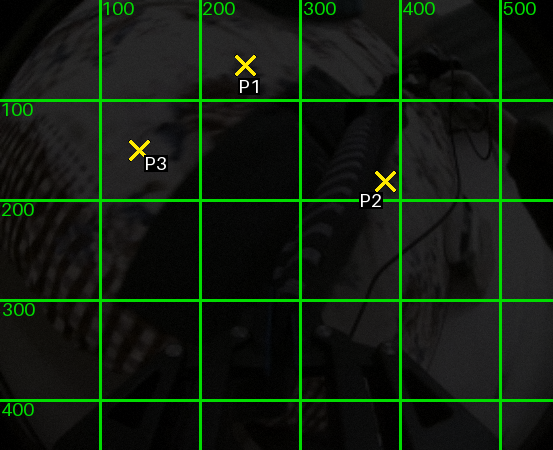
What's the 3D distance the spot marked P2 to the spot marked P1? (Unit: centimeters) 38.2cm.
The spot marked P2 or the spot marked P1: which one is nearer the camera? The spot marked P1.
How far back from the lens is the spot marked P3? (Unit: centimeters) 19.8cm.
